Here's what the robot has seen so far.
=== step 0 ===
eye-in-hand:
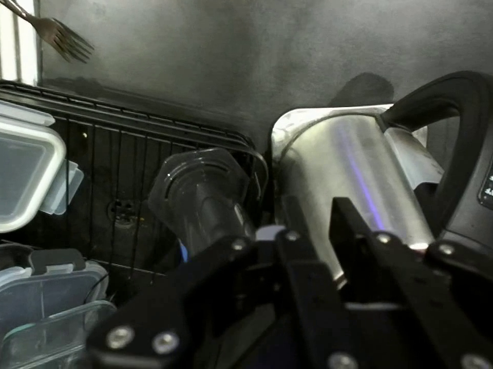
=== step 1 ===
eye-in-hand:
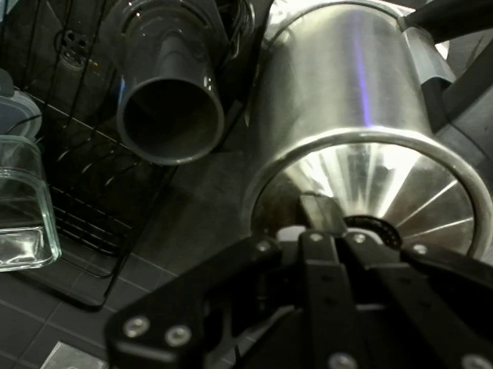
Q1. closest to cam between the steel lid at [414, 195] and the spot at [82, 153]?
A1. The steel lid at [414, 195] sits closer.

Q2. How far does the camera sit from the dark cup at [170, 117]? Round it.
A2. Around 26cm.

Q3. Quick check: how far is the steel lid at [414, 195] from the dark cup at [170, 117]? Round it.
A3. It comes to 17cm.

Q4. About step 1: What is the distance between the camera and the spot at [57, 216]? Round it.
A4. Close to 48cm.

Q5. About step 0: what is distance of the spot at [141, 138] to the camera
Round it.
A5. Somewhere near 41cm.

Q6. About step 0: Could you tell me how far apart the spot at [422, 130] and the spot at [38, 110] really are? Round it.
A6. I'd say 39cm.

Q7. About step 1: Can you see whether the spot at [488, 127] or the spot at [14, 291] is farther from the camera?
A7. The spot at [14, 291] is the farther one.

